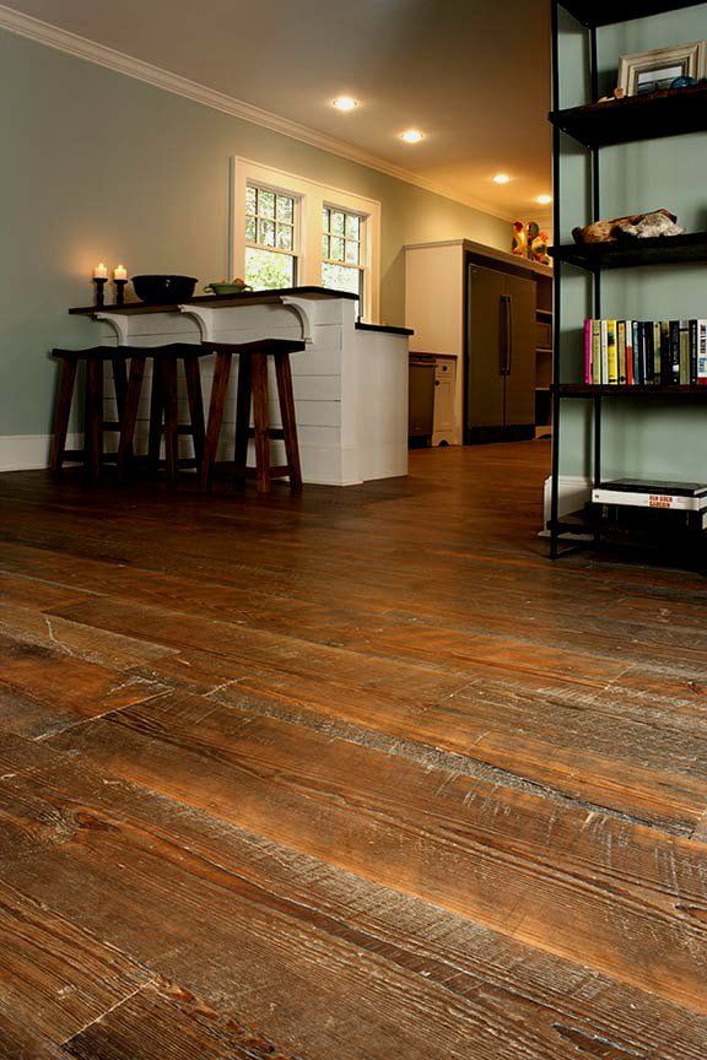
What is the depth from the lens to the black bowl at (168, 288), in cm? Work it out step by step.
Edges: (133, 290), (195, 290)
Physical size across the view ≈ 35.1 cm
Size in pixels = 195 − 133 = 62 px
Focal length ≈ 910 px
Distance from the camera = focal length × physical size ÷ size in pixels = 910 × 35.1 ÷ 62 = 515.2 cm
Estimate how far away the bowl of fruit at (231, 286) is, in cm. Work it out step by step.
Edges: (204, 291), (248, 284)
Physical size across the view ≈ 25.2 cm
Size in pixels = √((248 − 204)² + (291 − 284)²) = 45 px
Distance from the camera = focal length × physical size ÷ size in pixels = 910 × 25.2 ÷ 45 = 509.6 cm
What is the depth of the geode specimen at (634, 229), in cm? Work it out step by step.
Edges: (571, 232), (678, 221)
Physical size across the view ≈ 29.8 cm
Size in pixels = √((678 − 571)² + (232 − 221)²) = 108 px
Distance from the camera = focal length × physical size ÷ size in pixels = 910 × 29.8 ÷ 108 = 251.1 cm
